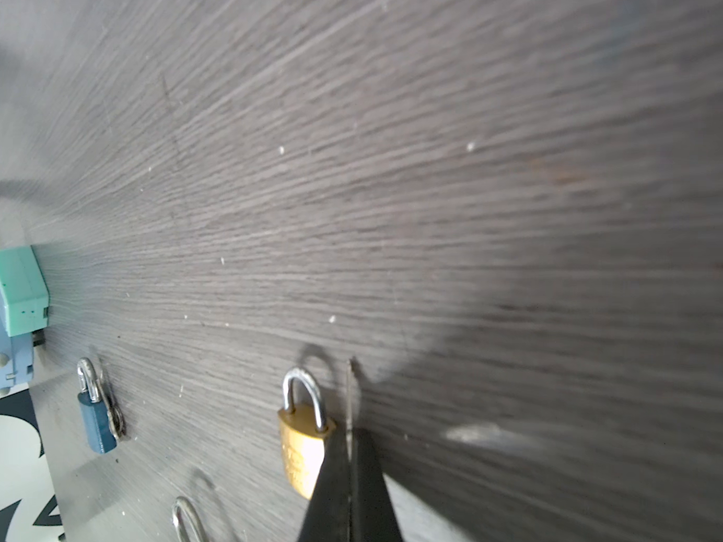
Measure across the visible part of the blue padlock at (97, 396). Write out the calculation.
Physical size ≈ 6.3 cm
Opposite edges: (88, 359), (110, 450)
Apparent size = √((110 − 88)² + (450 − 359)²) = 94 px
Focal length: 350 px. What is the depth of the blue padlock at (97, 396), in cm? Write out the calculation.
Depth = focal length × physical size / apparent size = 350 × 6.3 / 94 = 23.5 cm
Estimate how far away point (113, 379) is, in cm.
24.3
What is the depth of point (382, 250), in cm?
8.5
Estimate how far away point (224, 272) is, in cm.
13.0
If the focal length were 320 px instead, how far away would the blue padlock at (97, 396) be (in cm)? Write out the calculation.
Depth = focal length × physical size / apparent size = 320 × 6.3 / 94 = 21.4 cm
